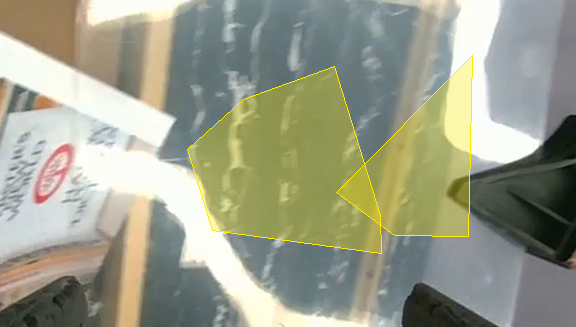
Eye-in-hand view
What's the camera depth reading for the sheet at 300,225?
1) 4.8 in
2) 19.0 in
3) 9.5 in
2
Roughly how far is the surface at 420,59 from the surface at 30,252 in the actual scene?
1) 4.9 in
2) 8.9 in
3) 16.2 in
3
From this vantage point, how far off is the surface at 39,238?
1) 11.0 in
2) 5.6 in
1
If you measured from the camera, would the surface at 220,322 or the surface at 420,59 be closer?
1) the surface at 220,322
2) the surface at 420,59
1
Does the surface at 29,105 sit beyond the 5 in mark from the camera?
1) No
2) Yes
2
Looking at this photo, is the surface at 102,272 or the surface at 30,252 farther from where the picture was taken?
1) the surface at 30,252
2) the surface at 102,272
2
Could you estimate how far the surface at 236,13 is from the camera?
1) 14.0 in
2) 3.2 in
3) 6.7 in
1
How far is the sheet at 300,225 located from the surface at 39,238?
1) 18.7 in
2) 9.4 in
2
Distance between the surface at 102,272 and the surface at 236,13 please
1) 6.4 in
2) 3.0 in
1
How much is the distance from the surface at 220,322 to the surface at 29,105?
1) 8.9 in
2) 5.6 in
1
